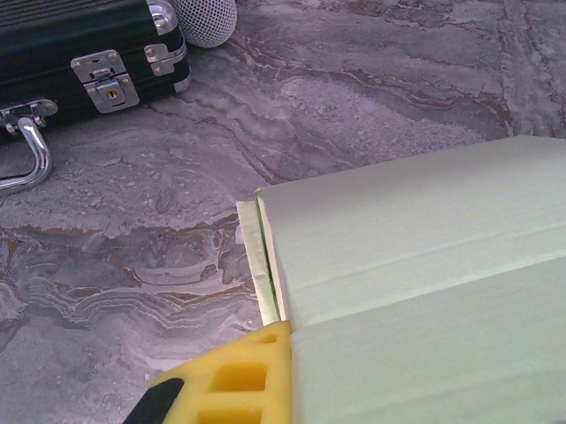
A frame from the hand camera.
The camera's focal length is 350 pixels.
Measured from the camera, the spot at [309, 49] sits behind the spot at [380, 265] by 0.193 m.
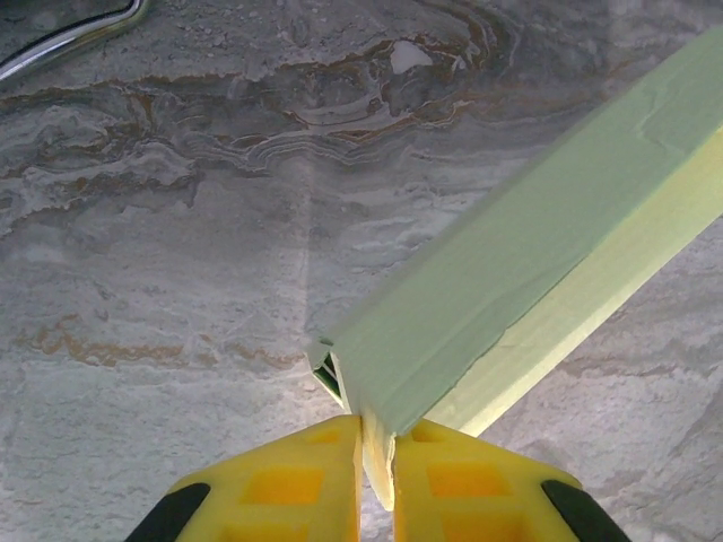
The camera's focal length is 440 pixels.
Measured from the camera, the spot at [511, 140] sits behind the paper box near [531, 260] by 0.127 m.
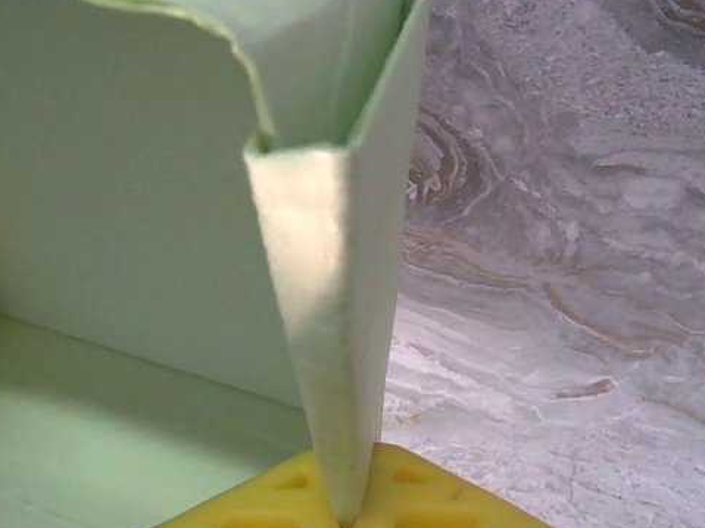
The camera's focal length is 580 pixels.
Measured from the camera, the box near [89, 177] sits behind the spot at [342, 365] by 0.054 m.
